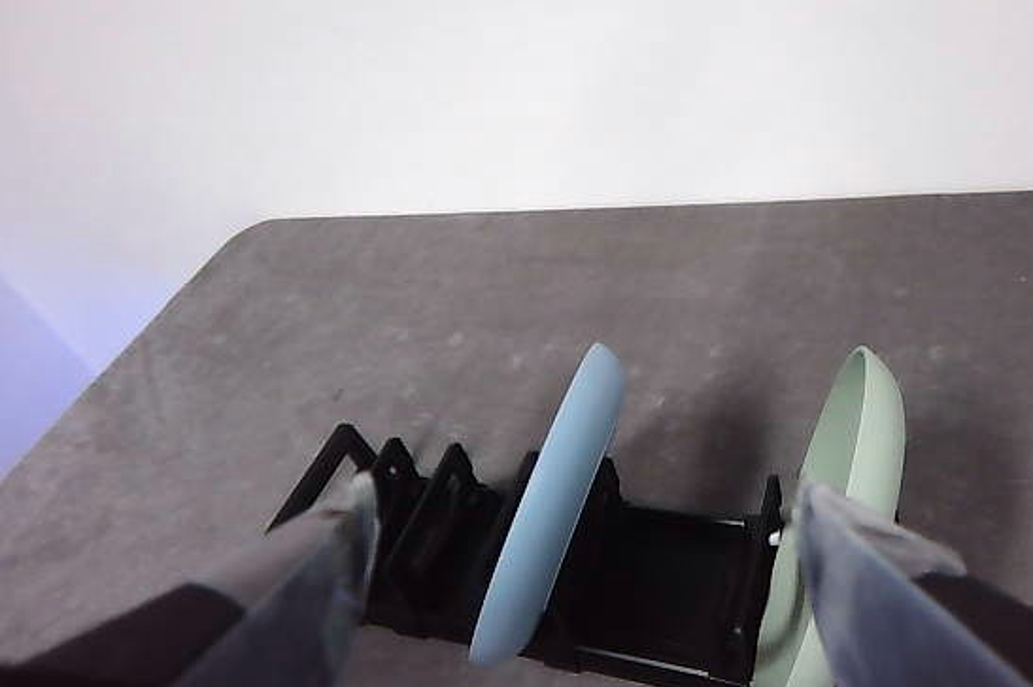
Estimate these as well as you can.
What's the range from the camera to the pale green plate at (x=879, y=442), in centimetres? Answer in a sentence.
The pale green plate at (x=879, y=442) sits 36.9 centimetres from the camera.
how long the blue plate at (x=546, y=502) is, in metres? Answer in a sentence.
The true length of the blue plate at (x=546, y=502), not its pixel size, is 0.177 metres.
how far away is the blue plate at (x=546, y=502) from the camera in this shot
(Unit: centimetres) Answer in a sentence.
Measured from the camera, the blue plate at (x=546, y=502) is 41.2 centimetres away.
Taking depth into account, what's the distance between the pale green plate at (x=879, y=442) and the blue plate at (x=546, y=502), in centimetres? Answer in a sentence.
The estimated distance from the blue plate at (x=546, y=502) to the pale green plate at (x=879, y=442) is 15.6 centimetres.
